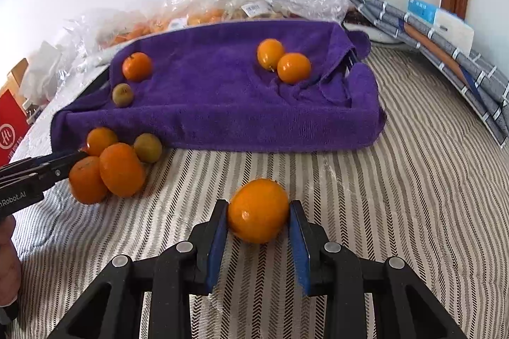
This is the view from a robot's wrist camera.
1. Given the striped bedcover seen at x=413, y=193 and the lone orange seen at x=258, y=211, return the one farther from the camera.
The striped bedcover is more distant.
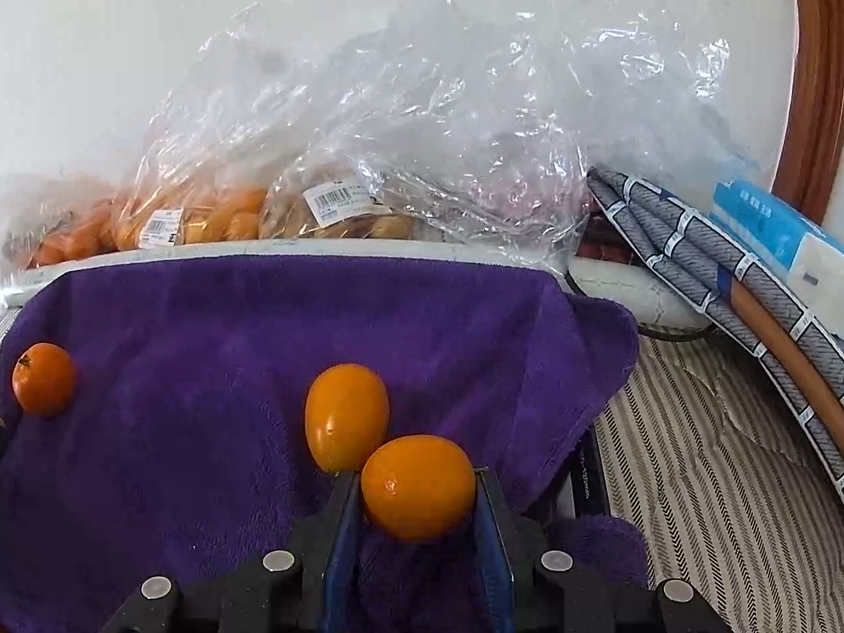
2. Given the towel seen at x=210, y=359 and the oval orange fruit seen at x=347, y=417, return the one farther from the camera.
The towel is more distant.
